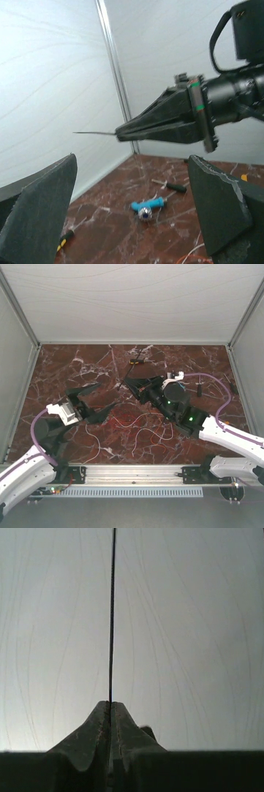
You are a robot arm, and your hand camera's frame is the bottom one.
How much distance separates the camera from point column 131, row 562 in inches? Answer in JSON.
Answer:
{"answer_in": 29.4}
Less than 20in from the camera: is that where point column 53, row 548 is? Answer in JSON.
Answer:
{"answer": false}
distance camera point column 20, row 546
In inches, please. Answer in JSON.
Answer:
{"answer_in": 29.6}
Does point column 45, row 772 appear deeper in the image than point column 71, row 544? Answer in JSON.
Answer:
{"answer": false}
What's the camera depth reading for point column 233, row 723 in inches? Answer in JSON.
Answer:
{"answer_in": 28.2}
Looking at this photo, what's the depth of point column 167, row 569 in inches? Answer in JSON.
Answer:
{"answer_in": 29.3}
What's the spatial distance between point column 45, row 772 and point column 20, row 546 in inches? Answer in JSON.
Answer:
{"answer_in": 33.0}
